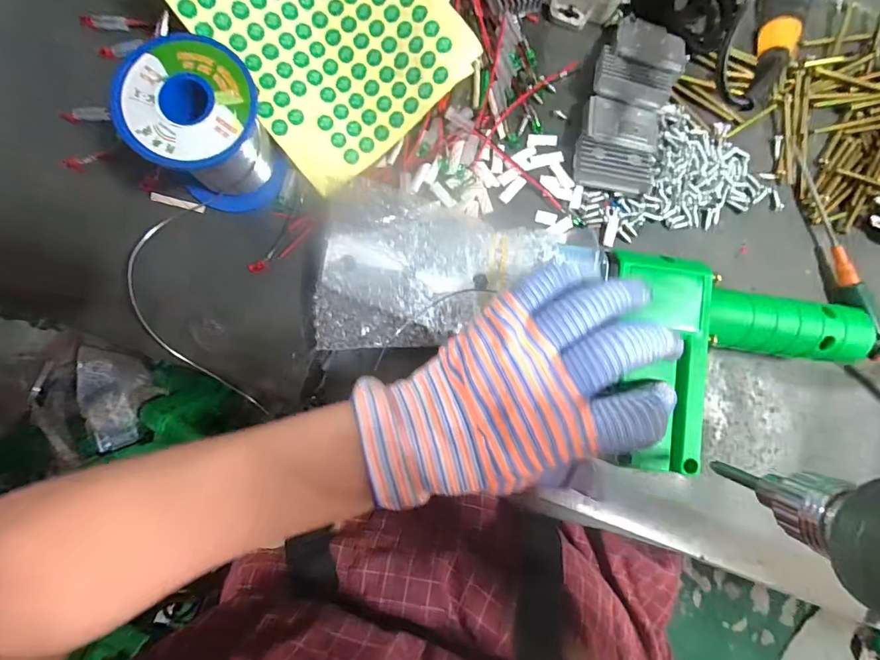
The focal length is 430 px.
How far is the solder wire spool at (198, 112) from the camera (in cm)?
23.4
